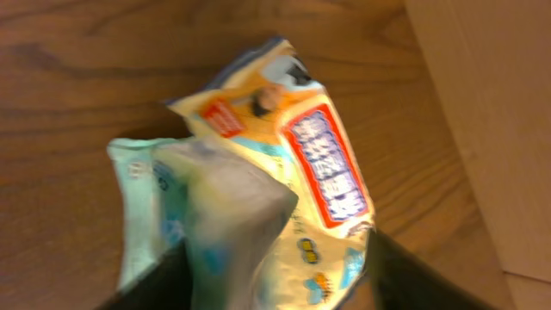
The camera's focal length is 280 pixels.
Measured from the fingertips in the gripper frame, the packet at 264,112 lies 0.6 centimetres left, 1.8 centimetres up and 11.3 centimetres forward.
